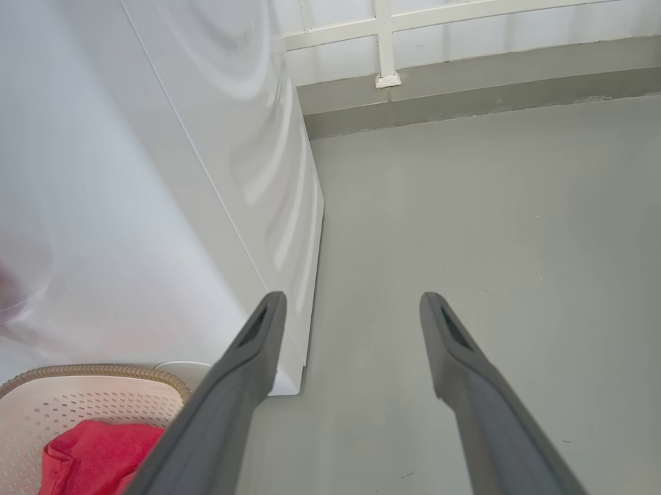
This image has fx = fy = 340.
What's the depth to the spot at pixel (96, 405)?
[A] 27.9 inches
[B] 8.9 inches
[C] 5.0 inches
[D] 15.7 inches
[D] 15.7 inches
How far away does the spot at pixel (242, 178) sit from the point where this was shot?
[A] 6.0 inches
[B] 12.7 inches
[B] 12.7 inches
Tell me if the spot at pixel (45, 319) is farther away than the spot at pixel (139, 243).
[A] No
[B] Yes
[B] Yes
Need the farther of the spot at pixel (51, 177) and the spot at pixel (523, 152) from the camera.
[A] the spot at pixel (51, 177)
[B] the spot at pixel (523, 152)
[B] the spot at pixel (523, 152)
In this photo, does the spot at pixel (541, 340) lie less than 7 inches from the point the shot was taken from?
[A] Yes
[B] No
[B] No
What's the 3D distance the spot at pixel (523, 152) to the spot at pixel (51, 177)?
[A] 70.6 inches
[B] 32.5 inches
[B] 32.5 inches
